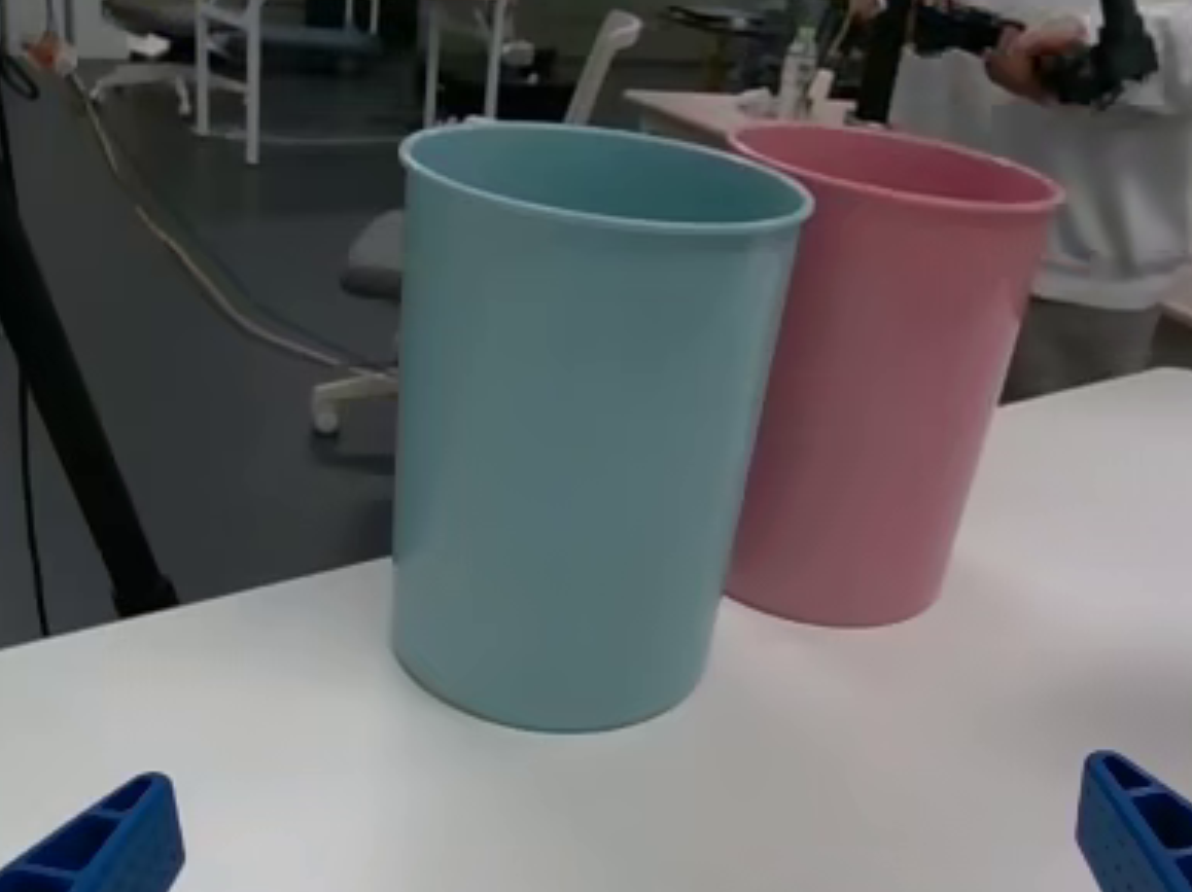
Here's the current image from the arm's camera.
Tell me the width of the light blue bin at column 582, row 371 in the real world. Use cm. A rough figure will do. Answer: 13 cm.
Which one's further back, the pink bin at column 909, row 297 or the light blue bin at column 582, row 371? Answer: The pink bin.
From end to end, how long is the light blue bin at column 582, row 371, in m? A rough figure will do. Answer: 0.24 m.
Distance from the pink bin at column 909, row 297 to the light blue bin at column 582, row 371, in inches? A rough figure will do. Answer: 6 in.
